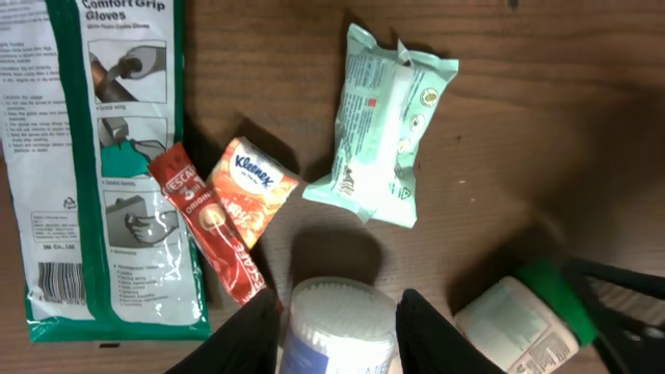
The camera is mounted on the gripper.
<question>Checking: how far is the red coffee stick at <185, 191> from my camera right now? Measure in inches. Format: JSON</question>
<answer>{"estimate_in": 8}</answer>
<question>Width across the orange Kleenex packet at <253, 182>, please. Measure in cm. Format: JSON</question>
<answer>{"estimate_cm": 5}</answer>
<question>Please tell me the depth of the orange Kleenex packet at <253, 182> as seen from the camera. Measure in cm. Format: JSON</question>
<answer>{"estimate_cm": 23}</answer>
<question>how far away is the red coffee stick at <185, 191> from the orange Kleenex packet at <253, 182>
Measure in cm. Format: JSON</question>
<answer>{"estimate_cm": 4}</answer>
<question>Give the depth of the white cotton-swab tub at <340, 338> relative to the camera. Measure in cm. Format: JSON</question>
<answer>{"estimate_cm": 20}</answer>
